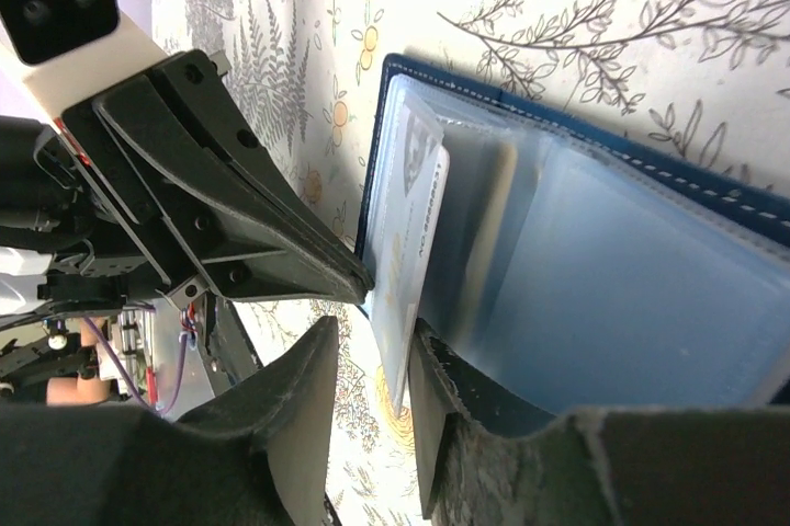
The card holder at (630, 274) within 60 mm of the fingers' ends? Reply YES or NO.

NO

